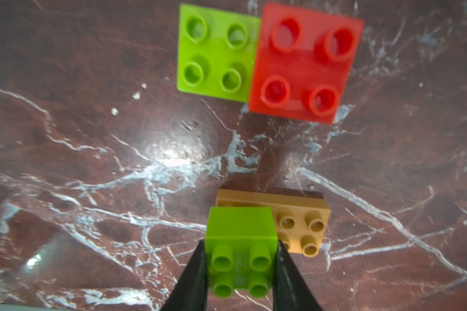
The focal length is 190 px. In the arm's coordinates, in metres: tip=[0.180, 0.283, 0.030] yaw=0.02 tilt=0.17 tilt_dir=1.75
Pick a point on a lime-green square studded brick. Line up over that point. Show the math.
Lime-green square studded brick: pixel (241, 229)
Spot straight below the gripper: (240, 248)
Gap right in the picture ≈ 0.001 m
Gap up in the picture ≈ 0.015 m
Picture right, in the arm's axes = (cos(yaw), sin(yaw)) = (cos(0.02), sin(0.02)) = (1.000, 0.020)
Picture up, in the arm's axes = (-sin(yaw), cos(yaw)) = (-0.020, 1.000)
Move = gap right · picture right + gap up · picture up = 0.001 · (1.000, 0.020) + 0.015 · (-0.020, 1.000) = (0.001, 0.015) m
New position = tip + move = (0.180, 0.283) + (0.001, 0.015) = (0.181, 0.298) m
Distance to move = √(0.001² + 0.015²) = 0.015 m
Already lined up (within 0.02 m)? 0.015 < 0.02, so yes
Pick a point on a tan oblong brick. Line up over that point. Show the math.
Tan oblong brick: pixel (302, 224)
Spot straight below the gripper: (240, 248)
Gap right in the picture ≈ 0.035 m
Gap up in the picture ≈ 0.004 m
Picture right, in the arm's axes = (cos(yaw), sin(yaw)) = (cos(0.02), sin(0.02)) = (1.000, 0.020)
Picture up, in the arm's axes = (-sin(yaw), cos(yaw)) = (-0.020, 1.000)
Move = gap right · picture right + gap up · picture up = 0.035 · (1.000, 0.020) + 0.004 · (-0.020, 1.000) = (0.035, 0.005) m
New position = tip + move = (0.180, 0.283) + (0.035, 0.005) = (0.215, 0.288) m
Distance to move = √(0.035² + 0.005²) = 0.035 m
Already lined up (within 0.02 m)? 0.035 ≥ 0.02, so no
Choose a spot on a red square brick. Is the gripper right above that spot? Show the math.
Red square brick: pixel (305, 61)
Spot straight below the gripper: (240, 248)
Gap right in the picture ≈ 0.021 m
Gap up in the picture ≈ 0.082 m
Picture right, in the arm's axes = (cos(yaw), sin(yaw)) = (cos(0.02), sin(0.02)) = (1.000, 0.020)
Picture up, in the arm's axes = (-sin(yaw), cos(yaw)) = (-0.020, 1.000)
Move = gap right · picture right + gap up · picture up = 0.021 · (1.000, 0.020) + 0.082 · (-0.020, 1.000) = (0.019, 0.082) m
New position = tip + move = (0.180, 0.283) + (0.019, 0.082) = (0.199, 0.365) m
Distance to move = √(0.019² + 0.082²) = 0.084 m
Lined up (within 0.02 m)? 0.084 ≥ 0.02, so no
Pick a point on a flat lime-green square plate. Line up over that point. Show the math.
Flat lime-green square plate: pixel (216, 52)
Spot straight below the gripper: (240, 248)
Gap right in the picture ≈ -0.010 m
Gap up in the picture ≈ 0.087 m
Picture right, in the arm's axes = (cos(yaw), sin(yaw)) = (cos(0.02), sin(0.02)) = (1.000, 0.020)
Picture up, in the arm's axes = (-sin(yaw), cos(yaw)) = (-0.020, 1.000)
Move = gap right · picture right + gap up · picture up = -0.010 · (1.000, 0.020) + 0.087 · (-0.020, 1.000) = (-0.012, 0.087) m
New position = tip + move = (0.180, 0.283) + (-0.012, 0.087) = (0.168, 0.370) m
Distance to move = √((-0.012)² + 0.087²) = 0.088 m
Already lined up (within 0.02 m)? 0.088 ≥ 0.02, so no
